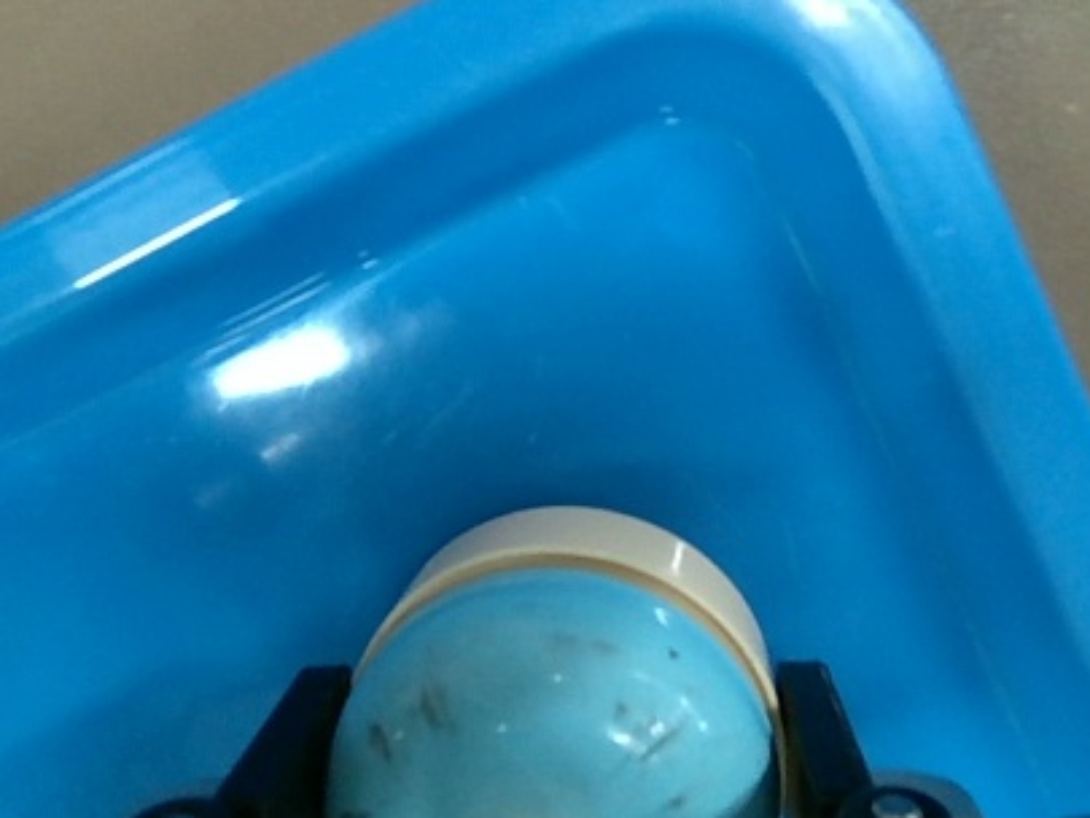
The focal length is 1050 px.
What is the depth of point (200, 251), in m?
0.134
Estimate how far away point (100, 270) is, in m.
0.133
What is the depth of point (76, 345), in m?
0.145
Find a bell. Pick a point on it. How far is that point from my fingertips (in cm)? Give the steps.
Where the fingertips would meet: pixel (562, 706), depth ≈ 16.4 cm
Bell: pixel (558, 741), depth ≈ 11.7 cm
Ahead = object depth - fingertip depth = 11.7 - 16.4 = -4.7 cm
Right of the fingertips ≈ 0.3 cm
Down from the fingertips ≈ -1.3 cm
Total distance = √(ahead² + right² + down²) = √((-4.7)² + 0.3² + (-1.3)²) = 4.9 cm
